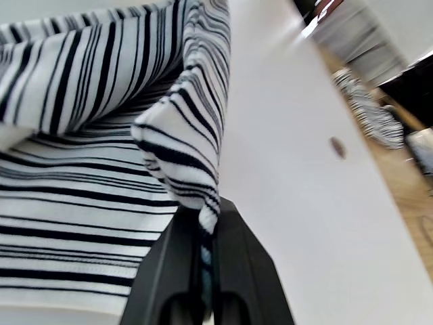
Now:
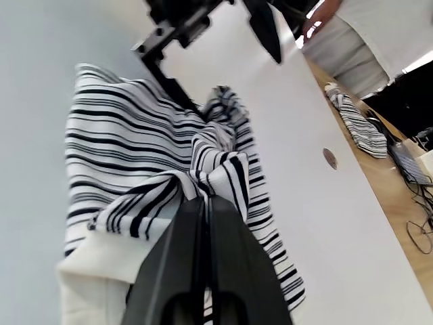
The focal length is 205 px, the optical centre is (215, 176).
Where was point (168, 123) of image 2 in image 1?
moved
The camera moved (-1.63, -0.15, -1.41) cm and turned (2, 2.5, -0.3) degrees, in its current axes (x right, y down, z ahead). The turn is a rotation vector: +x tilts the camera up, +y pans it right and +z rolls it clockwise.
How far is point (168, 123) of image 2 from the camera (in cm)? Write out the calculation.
In image 1: it moved, so can't triangulate
Depth ≈ 19.2 cm
